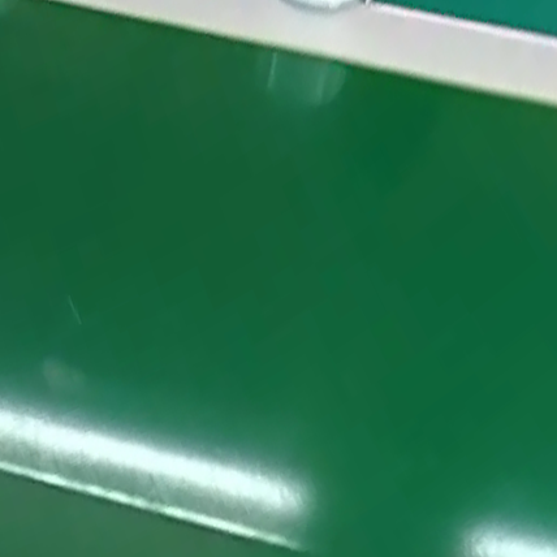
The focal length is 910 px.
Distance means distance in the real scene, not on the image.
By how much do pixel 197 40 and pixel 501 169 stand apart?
34.1 centimetres

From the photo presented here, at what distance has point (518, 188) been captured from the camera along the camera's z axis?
0.748 m

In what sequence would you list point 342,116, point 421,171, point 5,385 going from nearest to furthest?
point 342,116
point 421,171
point 5,385

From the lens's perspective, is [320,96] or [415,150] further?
[415,150]

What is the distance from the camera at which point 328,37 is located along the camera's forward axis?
1.526ft

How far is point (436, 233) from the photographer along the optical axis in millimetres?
752

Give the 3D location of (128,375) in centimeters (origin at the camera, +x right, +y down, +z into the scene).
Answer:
(-15.9, 10.2, 96.3)

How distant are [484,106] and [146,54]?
11.90 inches

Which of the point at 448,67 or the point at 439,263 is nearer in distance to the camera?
the point at 448,67

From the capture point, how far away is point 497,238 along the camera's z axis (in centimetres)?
76.9

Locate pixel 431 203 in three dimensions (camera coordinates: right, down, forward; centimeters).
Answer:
(12.1, -6.0, 73.0)

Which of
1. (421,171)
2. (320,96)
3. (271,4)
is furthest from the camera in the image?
(421,171)

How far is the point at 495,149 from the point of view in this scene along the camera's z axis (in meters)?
0.721

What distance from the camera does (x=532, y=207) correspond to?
766mm

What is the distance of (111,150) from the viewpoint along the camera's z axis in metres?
0.703

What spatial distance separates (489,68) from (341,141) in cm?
16.6

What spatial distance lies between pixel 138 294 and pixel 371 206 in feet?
0.917

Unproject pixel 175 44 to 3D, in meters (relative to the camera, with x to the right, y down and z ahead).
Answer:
(-0.056, -0.127, 0.483)

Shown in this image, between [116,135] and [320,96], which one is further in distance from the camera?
[116,135]

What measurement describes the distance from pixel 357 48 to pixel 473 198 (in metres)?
0.303

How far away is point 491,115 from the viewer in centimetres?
70.0

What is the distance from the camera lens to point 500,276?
2.564ft

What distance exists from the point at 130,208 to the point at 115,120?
0.544 ft
